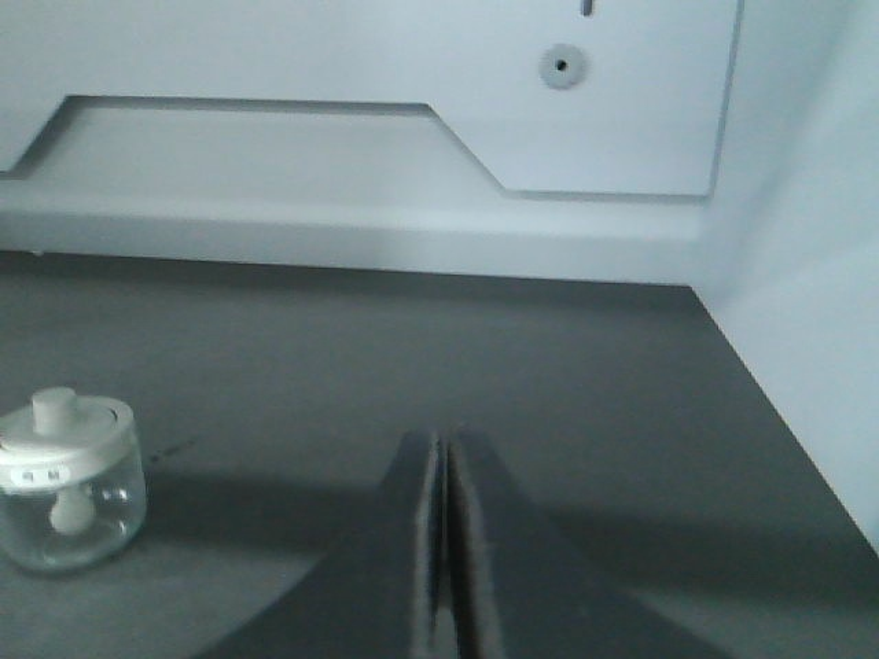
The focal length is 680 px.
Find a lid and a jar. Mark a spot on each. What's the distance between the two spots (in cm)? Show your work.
Lid: at (69, 438), depth ≈ 38.6 cm
Jar: at (72, 472), depth ≈ 37.4 cm
Gap across the image ≈ 1.8 cm
Depth gap = 38.6 - 37.4 = 1.2 cm
Straight-line distance = sqrt(gap across the image^2 + depth gap^2) = sqrt(1.8^2 + 1.2^2) = 2.2 cm
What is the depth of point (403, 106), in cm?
91.8
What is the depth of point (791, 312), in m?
0.600
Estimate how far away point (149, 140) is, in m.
0.992
